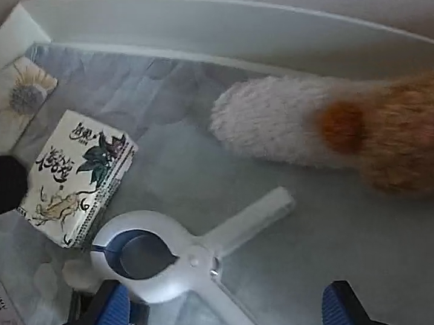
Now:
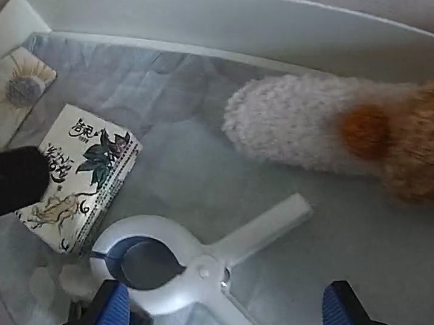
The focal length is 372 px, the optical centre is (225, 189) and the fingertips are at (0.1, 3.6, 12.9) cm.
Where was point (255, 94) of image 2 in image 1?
[239, 95]
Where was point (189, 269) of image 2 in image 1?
[181, 258]
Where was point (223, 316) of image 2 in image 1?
[214, 303]
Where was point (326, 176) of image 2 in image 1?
[306, 170]
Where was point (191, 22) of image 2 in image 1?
[180, 30]
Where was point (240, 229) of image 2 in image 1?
[228, 221]
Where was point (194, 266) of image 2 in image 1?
[185, 256]
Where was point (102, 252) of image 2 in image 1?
[102, 245]
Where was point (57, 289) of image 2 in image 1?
[60, 282]
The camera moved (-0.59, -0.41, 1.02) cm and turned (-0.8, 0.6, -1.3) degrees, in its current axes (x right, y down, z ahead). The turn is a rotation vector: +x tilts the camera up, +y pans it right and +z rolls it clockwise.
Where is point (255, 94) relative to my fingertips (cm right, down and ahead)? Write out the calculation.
Match in image 1: (239, 95)
Lens distortion: small
Without the rotation = (239, 95) rotated by (0.8, -0.6, 1.3) degrees = (237, 90)
Parallax in x = 237 - 255 = -18 px
Pixels from centre = 237 - 225 = 12 px
Depth = (focal length * move right - pixels from centre * move ahead) / parallax = (372 * (-0.59) - 12 * 1.02) / (-18) = (-219.48 - 12.24) / (-18) = -231.72 / (-18) = 12.9 cm
Right of the camera = (x - centre x) * depth / focal length = (255 - 225) * 12.9 / 372 = 1.0 cm
Down from the camera = (y - centre y) * depth / focal length = (94 - 189) * 12.9 / 372 = -3.3 cm
From the fingertips = (right, down, depth) - fingertips = (1.0, -3.3, 12.9) - (0.1, 3.6, 12.9) = (0.9, -6.9, 0.0) cm
Between the fingers? no
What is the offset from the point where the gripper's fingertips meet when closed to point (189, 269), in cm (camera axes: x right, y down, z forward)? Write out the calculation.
Match in image 1: (181, 258)
Lens distortion: small
Without the rotation = (181, 258) rotated by (0.8, -0.6, 1.3) degrees = (176, 252)
Parallax in y = 252 - 269 = -17 px
Pixels from centre = 252 - 189 = 63 px
Depth = (focal length * move down - pixels from centre * move ahead) / parallax = (372 * (-0.41) - 63 * 1.02) / (-17) = (-152.52 - 64.26) / (-17) = -216.78 / (-17) = 12.8 cm
Right of the camera = (x - centre x) * depth / focal length = (189 - 225) * 12.8 / 372 = -1.2 cm
Down from the camera = (y - centre y) * depth / focal length = (269 - 189) * 12.8 / 372 = 2.8 cm
From the fingertips = (right, down, depth) - fingertips = (-1.2, 2.8, 12.8) - (0.1, 3.6, 12.9) = (-1.3, -0.8, -0.1) cm
Between the fingers? yes
